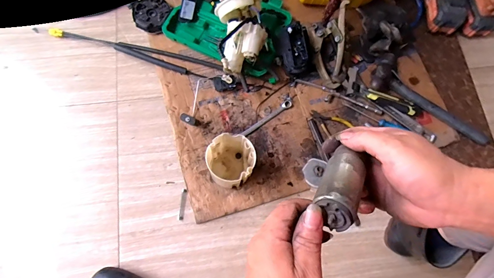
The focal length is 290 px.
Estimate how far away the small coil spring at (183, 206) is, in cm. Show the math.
Edges: (185, 188), (180, 220)
Physical span ~ 7.6 cm
Span in the image = sqrt((185 - 180)**2 + (220 - 188)**2) = 32 px
Depth = focal length * physical span / span in the image = 290 * 7.6 / 32 = 68.9 cm
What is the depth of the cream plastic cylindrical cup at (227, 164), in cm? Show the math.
Edges: (228, 132), (228, 188)
Physical span ~ 12.3 cm
Span in the image = 188 - 132 = 56 px
Depth = focal length * physical span / span in the image = 290 * 12.3 / 56 = 63.7 cm
